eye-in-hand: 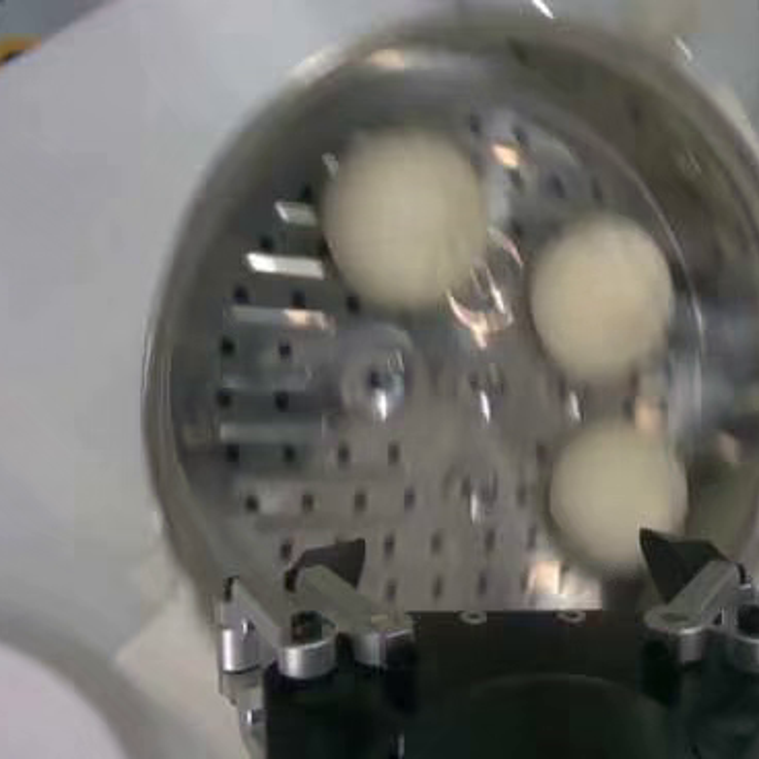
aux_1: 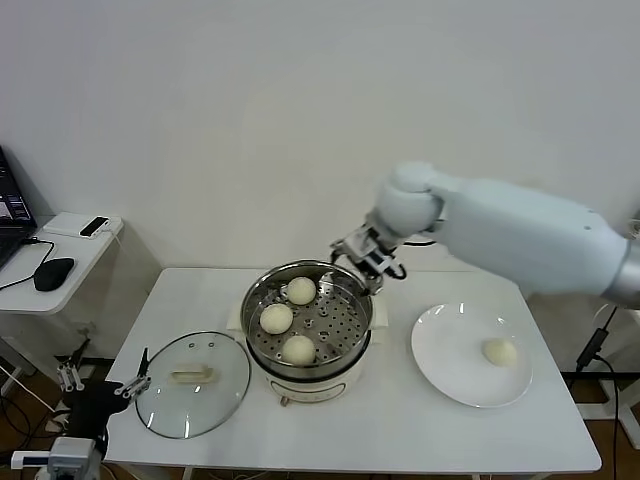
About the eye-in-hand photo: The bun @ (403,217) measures 7.1 centimeters across.
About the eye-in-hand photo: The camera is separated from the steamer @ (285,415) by 30.8 centimeters.
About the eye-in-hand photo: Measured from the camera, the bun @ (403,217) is 27.6 centimeters away.
